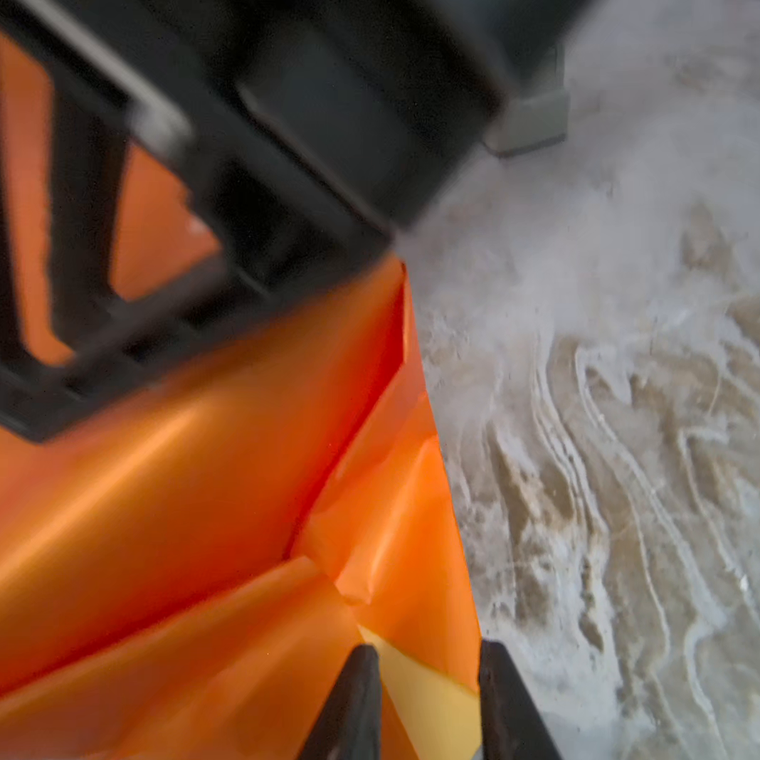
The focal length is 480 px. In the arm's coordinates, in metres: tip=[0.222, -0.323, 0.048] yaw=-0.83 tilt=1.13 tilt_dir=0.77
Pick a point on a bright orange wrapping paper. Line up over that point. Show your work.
Bright orange wrapping paper: pixel (120, 591)
Going straight down, the gripper lands at: (445, 702)
Error right in the image ~ -0.062 m
Error up in the image ~ 0.012 m
Image right, in the arm's axes = (cos(yaw), sin(yaw)) = (cos(-0.83), sin(-0.83)) = (0.675, -0.738)
Image up, in the arm's axes = (-sin(yaw), cos(yaw)) = (0.738, 0.675)
Move = error right * image right + error up * image up = -0.062 * (0.675, -0.738) + 0.012 * (0.738, 0.675) = (-0.033, 0.054) m
Target = tip + move = (0.222, -0.323) + (-0.033, 0.054) = (0.189, -0.269) m
Length of the move = sqrt((-0.033)**2 + 0.054**2) = 0.063 m
Lined up to begin with (within 0.02 m)? 0.063 >= 0.02, so no
